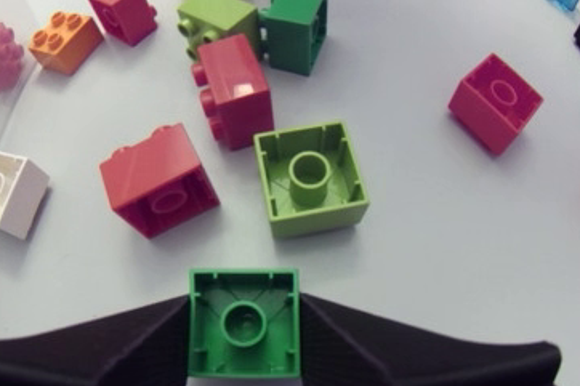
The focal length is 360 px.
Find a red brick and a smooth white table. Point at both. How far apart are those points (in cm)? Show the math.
Red brick: pixel (159, 180), depth ≈ 10.8 cm
Smooth white table: pixel (435, 234), depth ≈ 12.1 cm
Difference in the image plane ≈ 9.8 cm
Depth difference = 12.1 - 10.8 = 1.3 cm
Straight-line distance = √(difference in the image plane² + depth difference²) = √(9.8² + 1.3²) = 9.9 cm
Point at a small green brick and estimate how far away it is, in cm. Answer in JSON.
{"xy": [244, 327], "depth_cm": 10.1}
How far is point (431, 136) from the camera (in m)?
0.136
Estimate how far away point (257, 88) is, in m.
0.117
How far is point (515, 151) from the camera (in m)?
0.128
